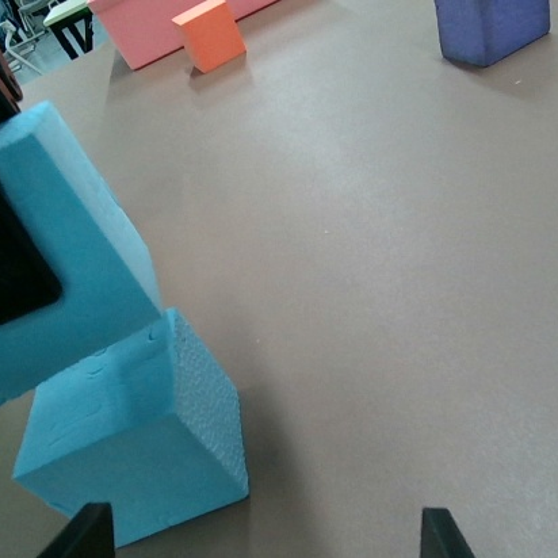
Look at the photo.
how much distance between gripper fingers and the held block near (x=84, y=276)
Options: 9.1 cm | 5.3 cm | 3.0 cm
9.1 cm
